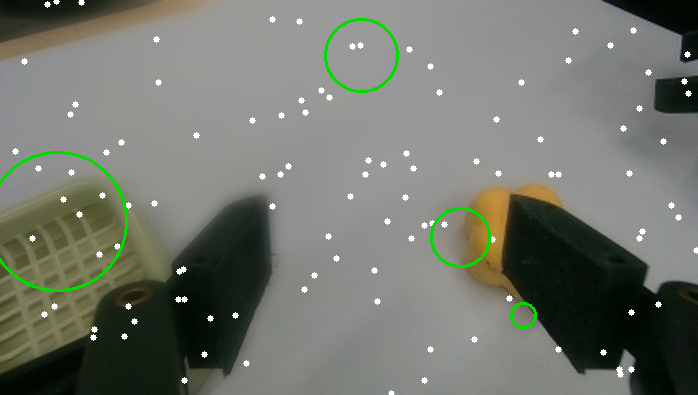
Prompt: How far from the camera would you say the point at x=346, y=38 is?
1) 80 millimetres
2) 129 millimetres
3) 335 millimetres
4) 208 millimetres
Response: 3) 335 millimetres

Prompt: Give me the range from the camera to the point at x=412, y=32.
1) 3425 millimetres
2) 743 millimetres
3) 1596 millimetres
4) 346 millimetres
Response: 4) 346 millimetres

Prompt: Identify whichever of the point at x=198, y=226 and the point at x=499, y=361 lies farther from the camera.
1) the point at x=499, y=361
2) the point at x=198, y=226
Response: 2) the point at x=198, y=226

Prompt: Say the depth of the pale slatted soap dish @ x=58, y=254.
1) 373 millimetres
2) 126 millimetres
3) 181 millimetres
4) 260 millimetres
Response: 3) 181 millimetres

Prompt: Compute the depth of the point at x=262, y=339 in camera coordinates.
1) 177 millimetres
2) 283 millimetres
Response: 1) 177 millimetres

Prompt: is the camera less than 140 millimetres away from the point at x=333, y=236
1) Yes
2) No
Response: 2) No

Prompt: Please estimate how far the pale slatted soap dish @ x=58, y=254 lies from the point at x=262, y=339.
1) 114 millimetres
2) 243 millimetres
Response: 1) 114 millimetres

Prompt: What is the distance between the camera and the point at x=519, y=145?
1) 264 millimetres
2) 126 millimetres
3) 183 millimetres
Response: 1) 264 millimetres

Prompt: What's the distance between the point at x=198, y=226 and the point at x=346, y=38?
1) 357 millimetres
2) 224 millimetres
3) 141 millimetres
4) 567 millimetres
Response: 2) 224 millimetres

